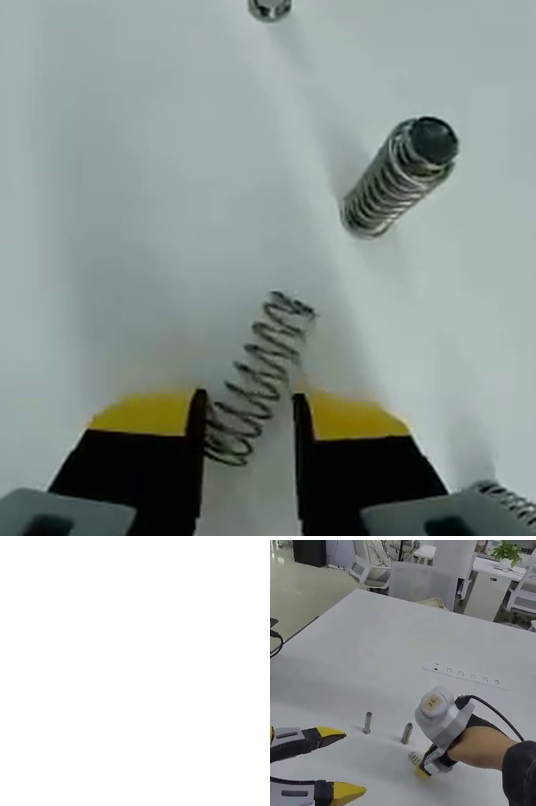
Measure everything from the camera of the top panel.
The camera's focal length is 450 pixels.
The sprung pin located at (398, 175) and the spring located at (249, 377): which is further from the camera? The spring
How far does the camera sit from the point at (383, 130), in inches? 5.8 inches
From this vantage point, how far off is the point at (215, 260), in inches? 5.4 inches
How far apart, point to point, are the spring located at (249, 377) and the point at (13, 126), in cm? 12.1 centimeters
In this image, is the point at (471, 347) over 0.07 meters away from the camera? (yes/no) Yes
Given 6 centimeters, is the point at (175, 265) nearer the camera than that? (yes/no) No
